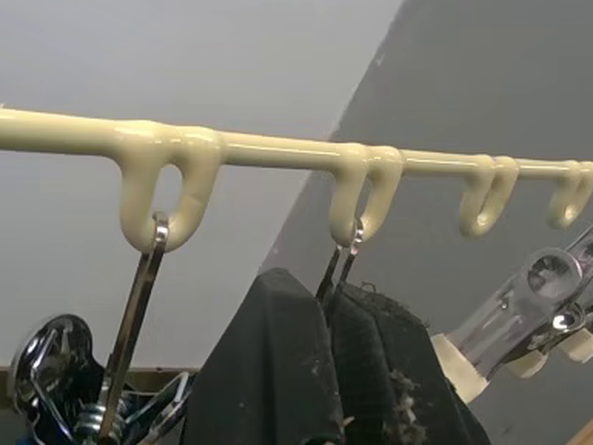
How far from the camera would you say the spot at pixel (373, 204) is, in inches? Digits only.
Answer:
4.6
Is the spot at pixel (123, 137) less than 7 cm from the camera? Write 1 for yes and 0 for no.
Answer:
0
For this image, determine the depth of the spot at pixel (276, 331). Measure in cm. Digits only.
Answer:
7.5
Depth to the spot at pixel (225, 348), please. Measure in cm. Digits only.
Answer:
7.7
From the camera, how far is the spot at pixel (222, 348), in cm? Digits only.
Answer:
7.8
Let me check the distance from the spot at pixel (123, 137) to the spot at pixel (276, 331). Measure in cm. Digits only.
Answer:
3.4
